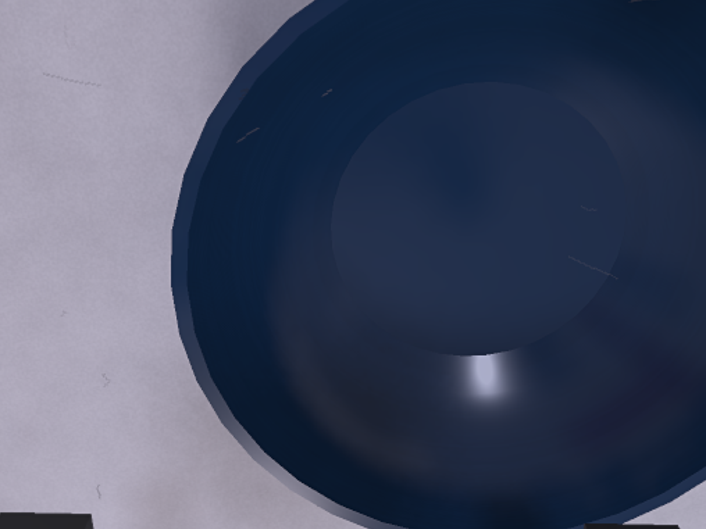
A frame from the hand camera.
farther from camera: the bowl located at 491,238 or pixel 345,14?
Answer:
the bowl located at 491,238
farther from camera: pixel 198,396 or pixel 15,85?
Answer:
pixel 198,396
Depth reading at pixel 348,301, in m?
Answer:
0.170 m
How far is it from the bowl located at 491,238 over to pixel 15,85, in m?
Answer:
0.109 m
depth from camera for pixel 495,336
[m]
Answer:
0.175 m
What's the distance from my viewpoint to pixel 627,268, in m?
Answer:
0.166 m
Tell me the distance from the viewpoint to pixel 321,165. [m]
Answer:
0.154 m
